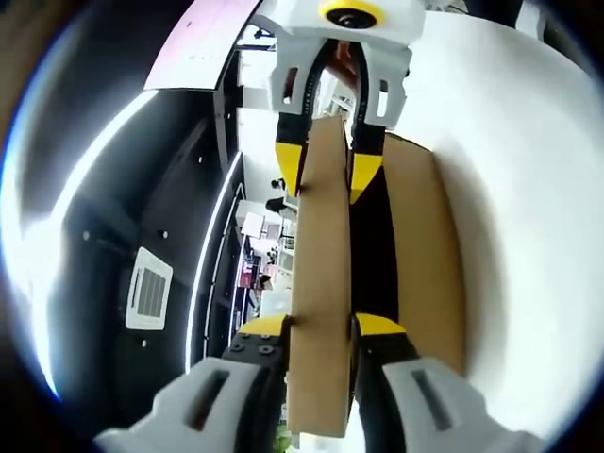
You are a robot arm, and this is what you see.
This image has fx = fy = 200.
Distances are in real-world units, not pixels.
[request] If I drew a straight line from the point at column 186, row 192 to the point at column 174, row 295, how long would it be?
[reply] 177.8 cm
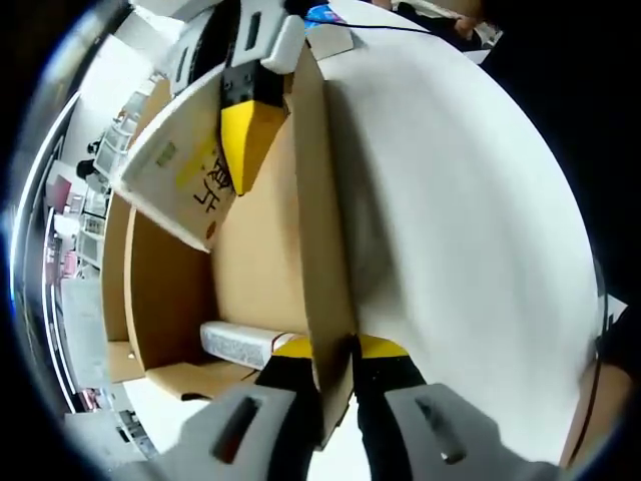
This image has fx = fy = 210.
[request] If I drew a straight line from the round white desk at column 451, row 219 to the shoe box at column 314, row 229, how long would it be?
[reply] 10.5 cm
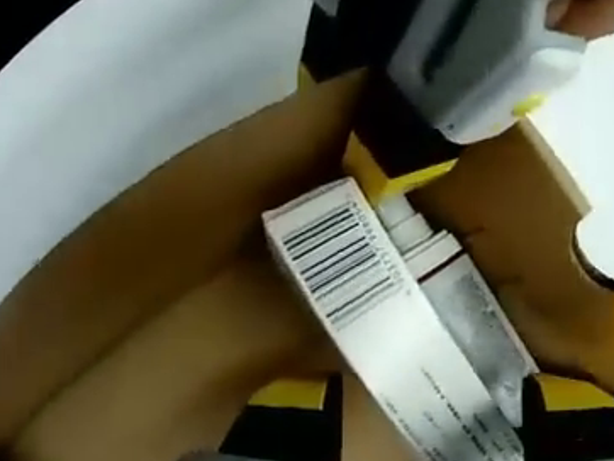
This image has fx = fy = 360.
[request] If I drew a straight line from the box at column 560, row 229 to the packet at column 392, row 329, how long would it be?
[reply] 5.8 cm
